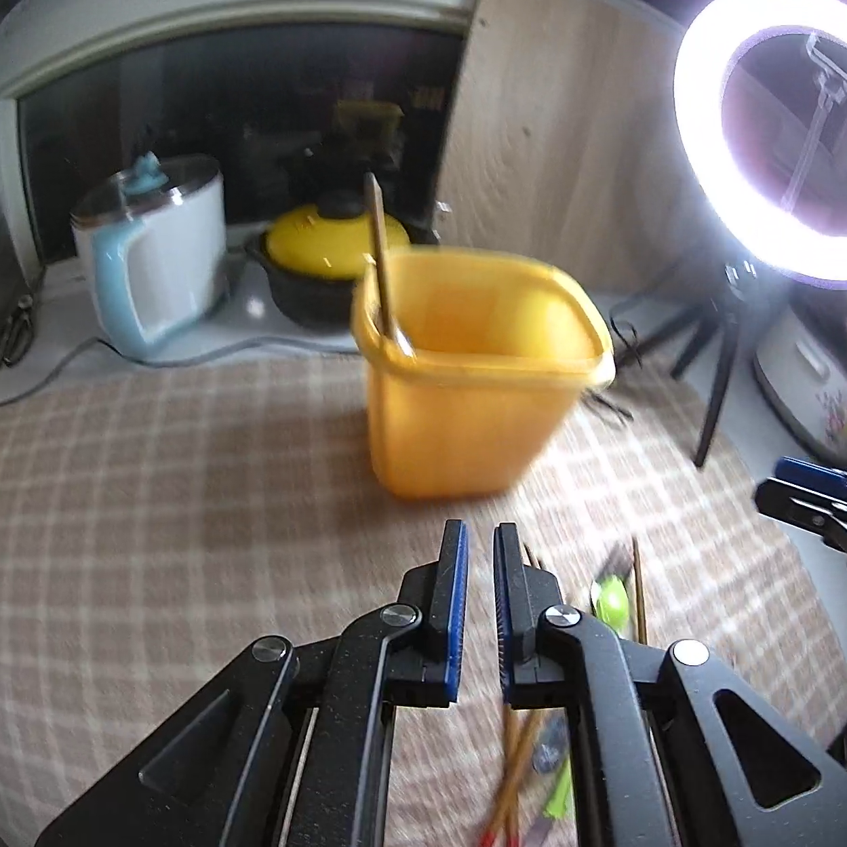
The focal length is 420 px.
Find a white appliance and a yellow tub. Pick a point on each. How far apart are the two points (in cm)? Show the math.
White appliance: at (150, 228), depth ≈ 23.9 cm
Yellow tub: at (508, 341), depth ≈ 30.5 cm
Offset across the image ≈ 31.5 cm
Depth offset = 30.5 − 23.9 = 6.6 cm
Total distance = √(offset across the image² + depth offset²) = √(31.5² + 6.6²) = 32.2 cm
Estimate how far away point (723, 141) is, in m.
0.22
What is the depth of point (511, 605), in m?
0.08
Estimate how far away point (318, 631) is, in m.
0.22
